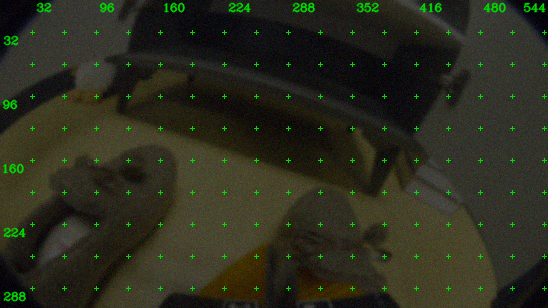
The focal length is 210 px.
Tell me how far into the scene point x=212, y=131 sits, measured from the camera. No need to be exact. 32 centimetres.
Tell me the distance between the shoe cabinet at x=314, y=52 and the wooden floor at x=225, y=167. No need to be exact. 38 centimetres.
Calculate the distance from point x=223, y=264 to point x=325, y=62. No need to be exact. 49 centimetres.
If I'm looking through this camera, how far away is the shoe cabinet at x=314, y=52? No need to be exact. 43 centimetres.
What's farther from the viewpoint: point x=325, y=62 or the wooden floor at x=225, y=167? Point x=325, y=62.
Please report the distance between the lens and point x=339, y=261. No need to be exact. 9 centimetres.
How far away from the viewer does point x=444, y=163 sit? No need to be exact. 16 centimetres.
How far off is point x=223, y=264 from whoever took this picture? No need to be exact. 15 centimetres.
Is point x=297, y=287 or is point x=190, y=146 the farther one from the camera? Point x=190, y=146.
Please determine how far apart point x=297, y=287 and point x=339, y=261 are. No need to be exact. 3 centimetres.
